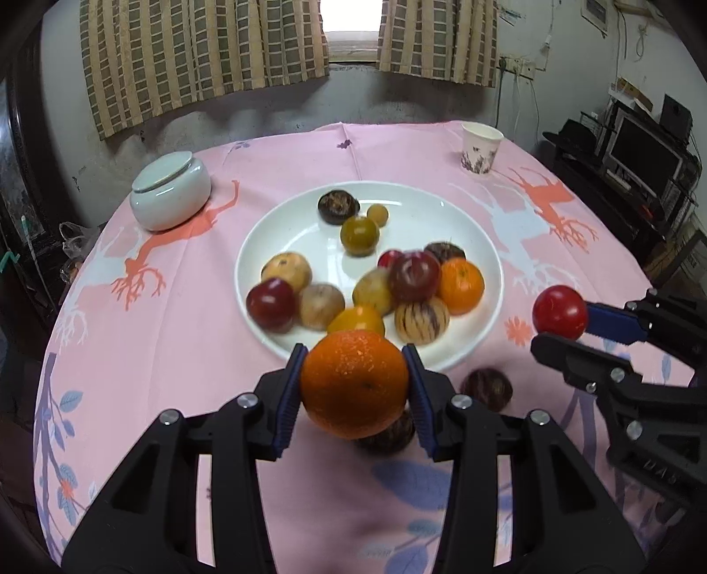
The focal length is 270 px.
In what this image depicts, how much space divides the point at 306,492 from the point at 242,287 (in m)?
0.176

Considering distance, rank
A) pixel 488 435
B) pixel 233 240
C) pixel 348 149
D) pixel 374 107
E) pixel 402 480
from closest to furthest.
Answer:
pixel 488 435 → pixel 402 480 → pixel 233 240 → pixel 348 149 → pixel 374 107

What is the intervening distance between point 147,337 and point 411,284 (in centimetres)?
26.0

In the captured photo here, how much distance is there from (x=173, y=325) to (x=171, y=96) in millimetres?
937

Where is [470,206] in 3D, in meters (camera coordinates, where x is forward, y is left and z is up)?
(0.351, -0.166, 0.104)

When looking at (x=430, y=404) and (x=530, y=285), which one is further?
(x=530, y=285)

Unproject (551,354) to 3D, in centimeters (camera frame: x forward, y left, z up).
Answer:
(9.9, -9.3, -3.5)

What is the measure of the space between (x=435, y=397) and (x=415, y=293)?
4.42 inches

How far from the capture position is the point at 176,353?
21.0 centimetres

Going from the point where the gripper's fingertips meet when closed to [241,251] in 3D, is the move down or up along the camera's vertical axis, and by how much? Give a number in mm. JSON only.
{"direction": "up", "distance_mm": 63}

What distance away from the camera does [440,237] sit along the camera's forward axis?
0.993 feet

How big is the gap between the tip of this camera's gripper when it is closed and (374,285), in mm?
88

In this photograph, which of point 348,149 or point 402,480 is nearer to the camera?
point 402,480

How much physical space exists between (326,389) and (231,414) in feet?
0.117

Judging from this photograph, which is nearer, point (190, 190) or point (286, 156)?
point (190, 190)

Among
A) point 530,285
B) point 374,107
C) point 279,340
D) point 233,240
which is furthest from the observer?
point 374,107

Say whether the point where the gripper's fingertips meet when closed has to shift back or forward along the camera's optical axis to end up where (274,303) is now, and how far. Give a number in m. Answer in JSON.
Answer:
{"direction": "forward", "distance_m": 0.059}

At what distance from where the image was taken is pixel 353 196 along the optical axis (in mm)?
318

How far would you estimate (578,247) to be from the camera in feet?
0.956

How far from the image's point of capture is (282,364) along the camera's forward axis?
212 mm

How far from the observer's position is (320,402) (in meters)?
0.091

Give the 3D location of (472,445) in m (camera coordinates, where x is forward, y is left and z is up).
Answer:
(0.057, -0.031, -0.044)

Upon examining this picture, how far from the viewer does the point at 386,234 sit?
30.8cm

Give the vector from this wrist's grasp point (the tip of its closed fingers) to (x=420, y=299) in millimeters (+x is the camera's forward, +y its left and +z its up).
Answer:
(62, -48, 21)

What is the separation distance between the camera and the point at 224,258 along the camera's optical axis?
0.939 feet

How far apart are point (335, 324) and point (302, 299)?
3.5cm

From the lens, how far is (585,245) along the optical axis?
0.292 metres
